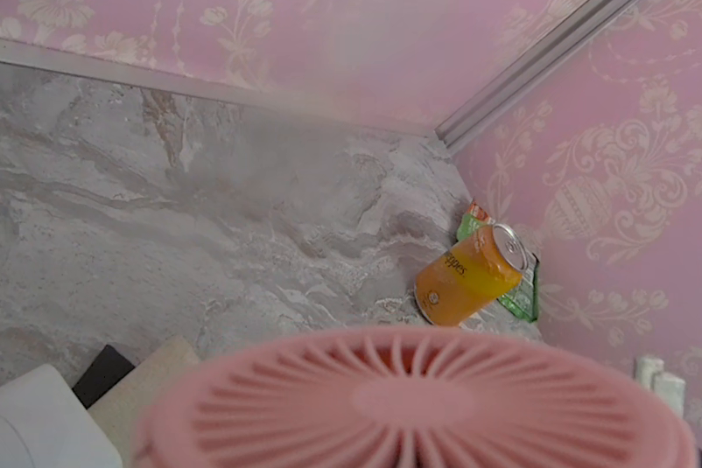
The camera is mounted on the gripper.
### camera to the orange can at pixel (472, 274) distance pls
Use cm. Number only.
58.2

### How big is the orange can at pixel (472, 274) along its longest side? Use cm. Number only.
12.2

